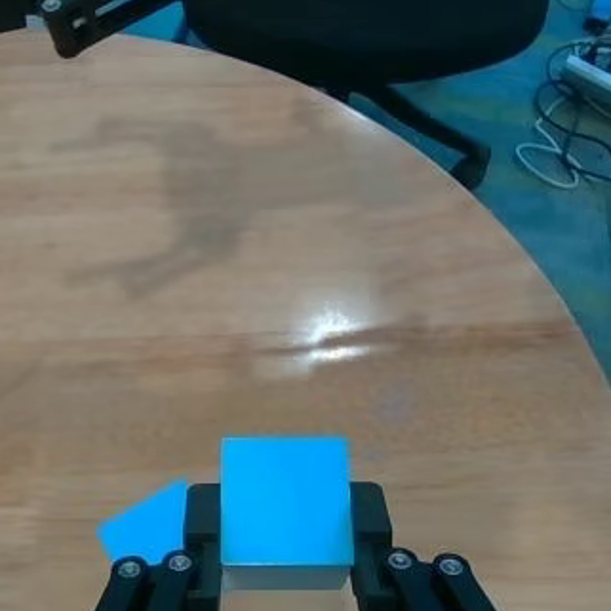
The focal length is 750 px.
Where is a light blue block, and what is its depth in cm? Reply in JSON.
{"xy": [288, 518], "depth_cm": 16.5}
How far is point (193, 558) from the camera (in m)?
0.149
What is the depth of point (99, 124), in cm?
41.2
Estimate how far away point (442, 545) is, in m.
0.277
